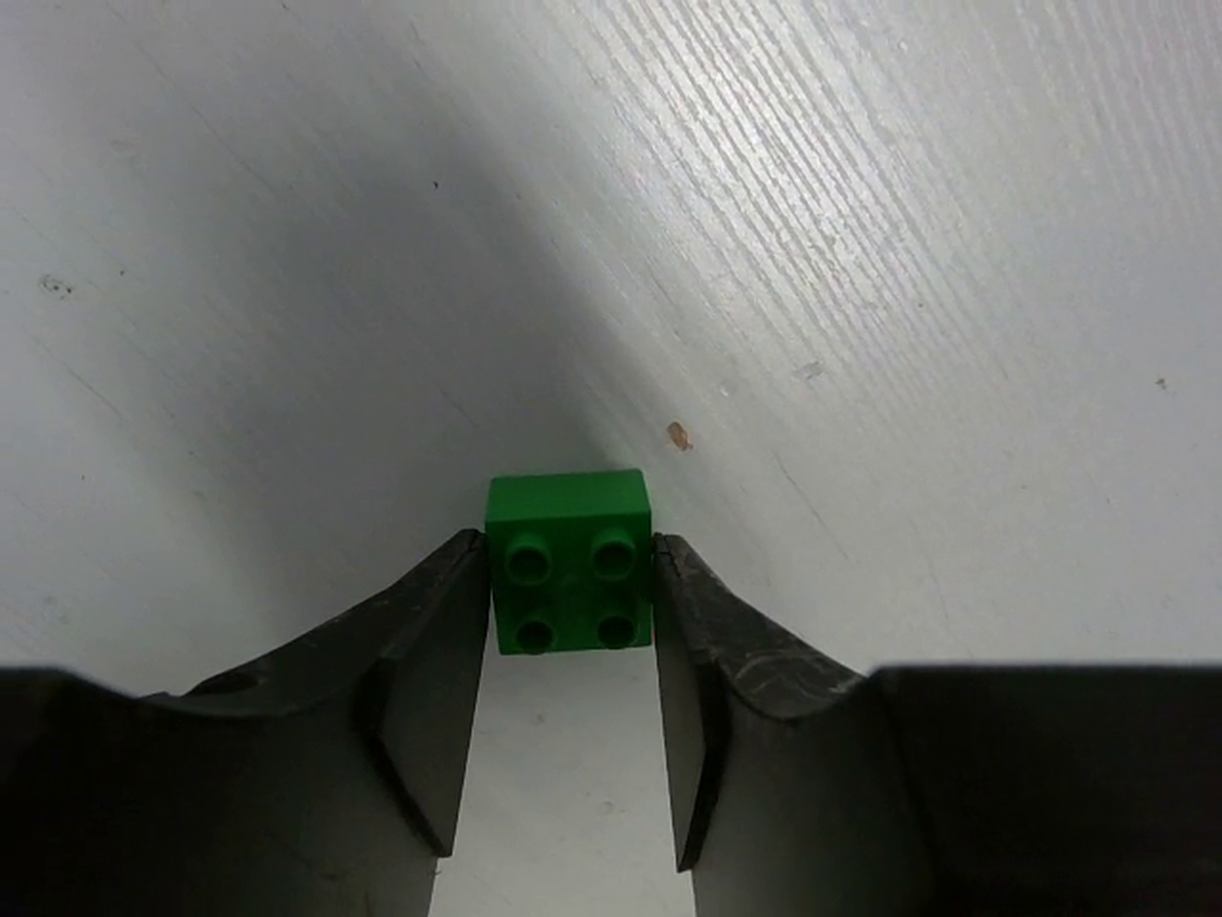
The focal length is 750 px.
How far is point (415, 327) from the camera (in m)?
0.14
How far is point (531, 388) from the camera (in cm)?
14.9
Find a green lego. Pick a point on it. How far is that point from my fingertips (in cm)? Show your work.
Where the fingertips would meet: pixel (569, 550), depth ≈ 14.9 cm
Green lego: pixel (566, 533), depth ≈ 14.0 cm
Forward = object depth − fingertip depth = 14.0 − 14.9 = -0.9 cm
Right of the fingertips ≈ 0.0 cm
Down from the fingertips ≈ -0.4 cm
Straight-line distance = √(forward² + right² + down²) = √((-0.9)² + 0.0² + (-0.4)²) = 1.0 cm
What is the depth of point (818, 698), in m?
0.07
